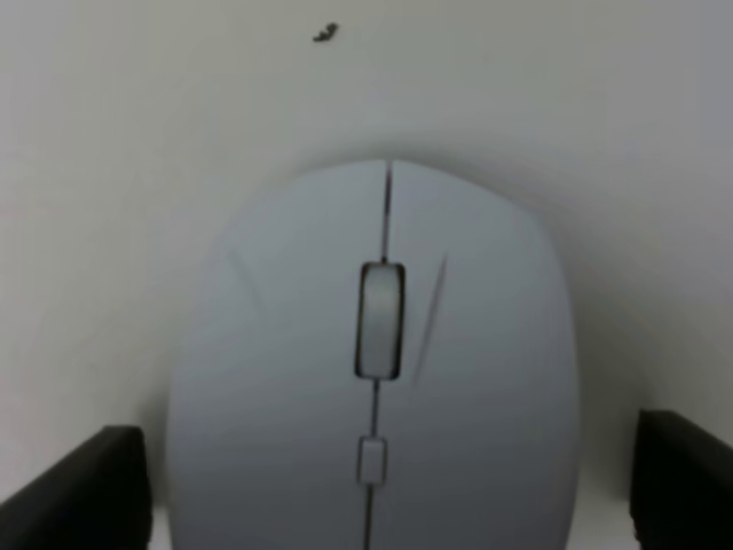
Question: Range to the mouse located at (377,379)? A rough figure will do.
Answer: I'd estimate 94mm.

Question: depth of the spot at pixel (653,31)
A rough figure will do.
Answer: Somewhere near 109mm.

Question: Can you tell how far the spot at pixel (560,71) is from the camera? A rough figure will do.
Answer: It's about 111mm away.

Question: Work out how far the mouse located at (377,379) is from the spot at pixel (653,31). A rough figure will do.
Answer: That's roughly 70mm.

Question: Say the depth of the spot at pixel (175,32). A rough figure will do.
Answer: I'd estimate 112mm.

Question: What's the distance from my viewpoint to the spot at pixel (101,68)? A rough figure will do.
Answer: Close to 113mm.

